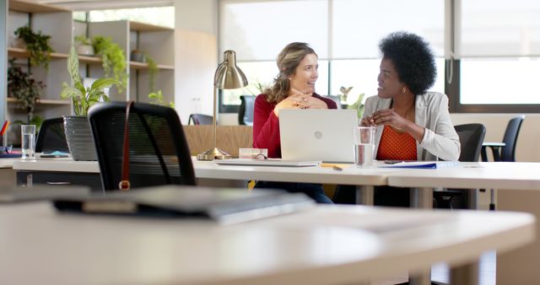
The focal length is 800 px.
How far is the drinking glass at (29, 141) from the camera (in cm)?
329.5
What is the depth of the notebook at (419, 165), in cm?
261.5
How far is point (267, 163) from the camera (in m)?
2.681
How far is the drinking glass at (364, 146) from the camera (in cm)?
252.5
